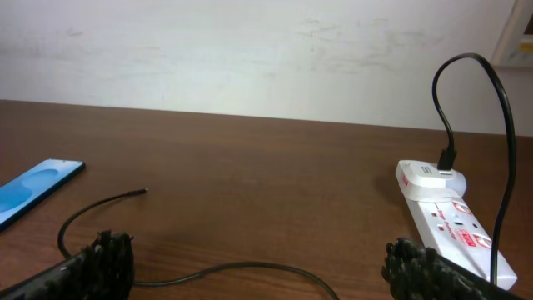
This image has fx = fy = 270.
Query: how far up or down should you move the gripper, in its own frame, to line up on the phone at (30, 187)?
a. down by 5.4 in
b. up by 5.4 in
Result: a
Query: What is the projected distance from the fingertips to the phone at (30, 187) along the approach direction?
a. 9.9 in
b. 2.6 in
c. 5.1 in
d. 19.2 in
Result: a
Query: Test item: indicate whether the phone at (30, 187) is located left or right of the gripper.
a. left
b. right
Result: a
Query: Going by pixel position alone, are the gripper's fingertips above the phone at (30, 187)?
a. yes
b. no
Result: b
